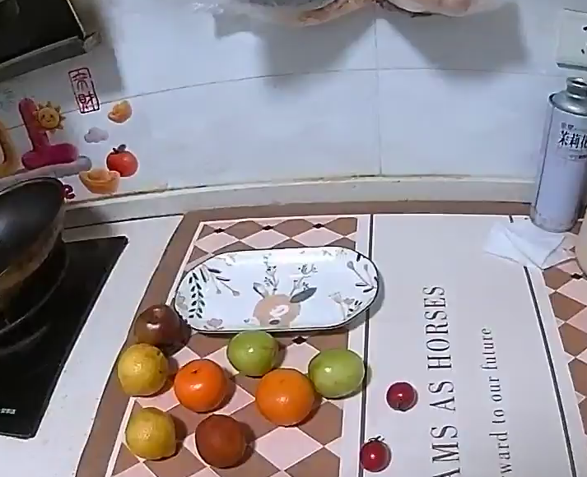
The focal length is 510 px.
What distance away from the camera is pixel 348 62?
0.70 metres

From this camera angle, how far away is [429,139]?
0.76 metres

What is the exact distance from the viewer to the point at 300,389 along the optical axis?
1.672ft

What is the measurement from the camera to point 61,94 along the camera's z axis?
77.5 centimetres

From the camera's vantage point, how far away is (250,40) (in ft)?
2.30

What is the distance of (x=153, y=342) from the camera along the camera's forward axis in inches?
23.89

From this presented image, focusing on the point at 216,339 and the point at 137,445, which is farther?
the point at 216,339

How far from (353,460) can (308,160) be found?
0.49m

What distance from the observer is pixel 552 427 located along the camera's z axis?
461 millimetres

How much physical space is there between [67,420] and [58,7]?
53.7 centimetres

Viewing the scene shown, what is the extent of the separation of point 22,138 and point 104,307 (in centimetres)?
38.0

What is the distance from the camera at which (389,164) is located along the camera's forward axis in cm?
80.1

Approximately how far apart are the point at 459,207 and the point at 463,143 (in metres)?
0.11

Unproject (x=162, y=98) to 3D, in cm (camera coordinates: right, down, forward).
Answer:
(-21.0, -22.7, 77.2)

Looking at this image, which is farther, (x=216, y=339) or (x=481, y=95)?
(x=481, y=95)

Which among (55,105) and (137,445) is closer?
(137,445)

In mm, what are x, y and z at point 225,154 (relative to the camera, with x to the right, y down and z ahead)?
(-112, -140, 828)

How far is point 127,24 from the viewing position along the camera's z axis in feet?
2.28

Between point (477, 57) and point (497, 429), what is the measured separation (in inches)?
19.88

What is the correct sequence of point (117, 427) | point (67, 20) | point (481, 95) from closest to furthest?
1. point (117, 427)
2. point (67, 20)
3. point (481, 95)

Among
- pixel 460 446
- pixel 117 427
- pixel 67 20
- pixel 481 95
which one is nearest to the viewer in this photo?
pixel 460 446

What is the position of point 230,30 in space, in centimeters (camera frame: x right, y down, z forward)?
(-9.9, -30.5, 69.3)

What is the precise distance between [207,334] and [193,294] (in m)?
0.07
